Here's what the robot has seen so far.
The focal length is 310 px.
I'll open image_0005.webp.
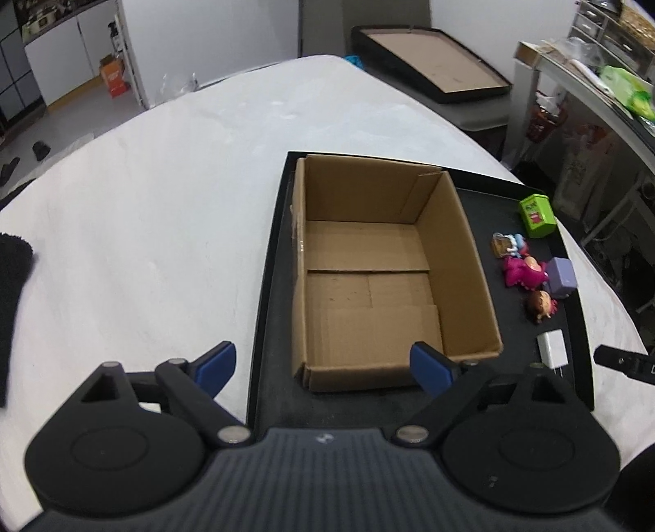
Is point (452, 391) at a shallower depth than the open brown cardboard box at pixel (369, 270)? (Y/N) Y
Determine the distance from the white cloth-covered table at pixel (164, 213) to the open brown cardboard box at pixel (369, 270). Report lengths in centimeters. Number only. 27.4
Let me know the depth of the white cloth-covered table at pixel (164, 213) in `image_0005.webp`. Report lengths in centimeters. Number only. 36.1
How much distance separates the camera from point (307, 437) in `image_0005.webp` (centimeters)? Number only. 5.9
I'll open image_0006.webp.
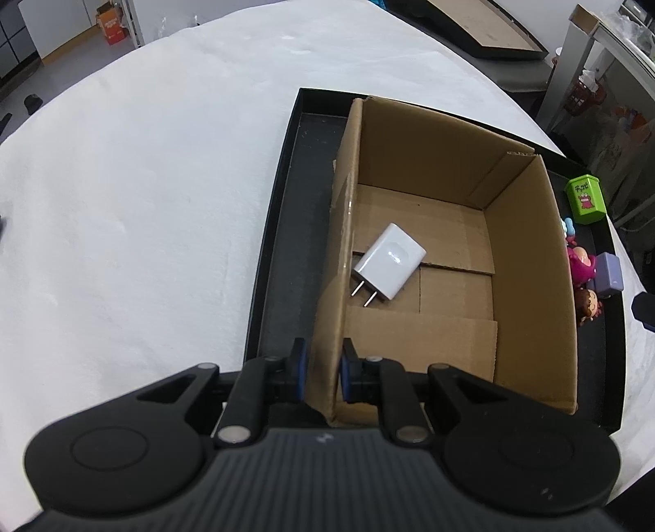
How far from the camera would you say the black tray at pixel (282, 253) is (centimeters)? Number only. 23.5
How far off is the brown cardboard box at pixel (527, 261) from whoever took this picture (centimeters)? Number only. 18.2
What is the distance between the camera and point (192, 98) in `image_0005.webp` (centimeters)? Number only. 51.8
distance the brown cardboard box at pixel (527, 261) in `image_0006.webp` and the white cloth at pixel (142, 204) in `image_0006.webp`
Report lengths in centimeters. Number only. 33.0
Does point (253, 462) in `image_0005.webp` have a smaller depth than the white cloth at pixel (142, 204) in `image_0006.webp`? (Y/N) Y
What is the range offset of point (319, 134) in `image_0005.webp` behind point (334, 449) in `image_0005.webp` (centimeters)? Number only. 39.5
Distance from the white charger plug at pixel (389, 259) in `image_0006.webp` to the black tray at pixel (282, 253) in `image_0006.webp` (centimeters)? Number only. 8.2
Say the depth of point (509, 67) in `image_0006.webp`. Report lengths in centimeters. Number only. 44.6
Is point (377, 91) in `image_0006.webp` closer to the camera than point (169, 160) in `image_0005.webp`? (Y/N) Y
